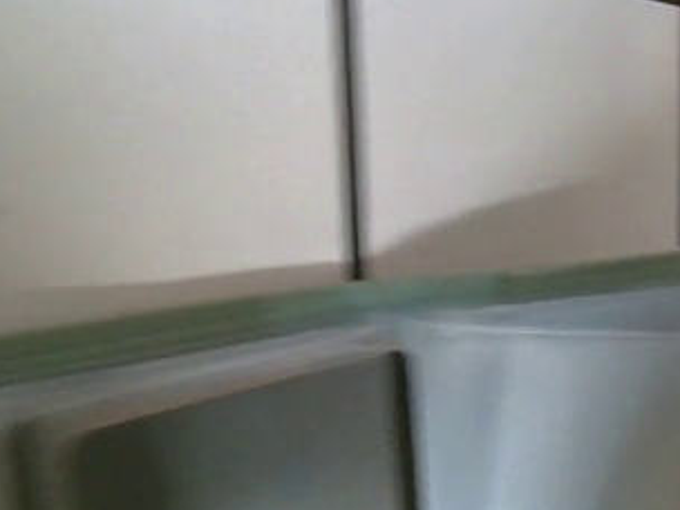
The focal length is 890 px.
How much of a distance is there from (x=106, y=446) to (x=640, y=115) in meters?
0.136

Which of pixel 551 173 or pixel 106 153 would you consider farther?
pixel 551 173

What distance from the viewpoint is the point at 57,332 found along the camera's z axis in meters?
0.111

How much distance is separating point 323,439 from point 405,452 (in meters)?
0.017

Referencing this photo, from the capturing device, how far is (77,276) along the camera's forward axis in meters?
0.113

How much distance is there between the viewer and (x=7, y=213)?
108 millimetres

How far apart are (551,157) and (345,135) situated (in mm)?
51

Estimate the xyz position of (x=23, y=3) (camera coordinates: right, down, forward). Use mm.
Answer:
(-37, -29, 110)

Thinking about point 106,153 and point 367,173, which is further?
point 367,173

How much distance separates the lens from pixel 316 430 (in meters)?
0.127

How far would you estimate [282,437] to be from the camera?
12.4 centimetres

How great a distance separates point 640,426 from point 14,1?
121 mm

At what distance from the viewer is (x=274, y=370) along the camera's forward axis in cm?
12.5

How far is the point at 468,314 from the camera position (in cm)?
14.4

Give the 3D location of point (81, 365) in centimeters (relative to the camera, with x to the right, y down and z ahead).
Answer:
(-3.3, 1.4, 11.3)

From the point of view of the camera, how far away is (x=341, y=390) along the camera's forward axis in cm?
13.1

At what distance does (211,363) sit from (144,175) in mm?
26

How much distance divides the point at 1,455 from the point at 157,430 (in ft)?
0.061

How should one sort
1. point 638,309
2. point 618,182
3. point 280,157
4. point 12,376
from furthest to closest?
1. point 618,182
2. point 638,309
3. point 280,157
4. point 12,376

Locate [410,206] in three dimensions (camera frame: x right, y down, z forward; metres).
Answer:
(0.012, -0.008, 0.149)

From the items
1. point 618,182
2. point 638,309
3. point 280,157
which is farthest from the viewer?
point 618,182

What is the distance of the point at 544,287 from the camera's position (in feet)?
0.504

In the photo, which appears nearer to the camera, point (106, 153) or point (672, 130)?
point (106, 153)
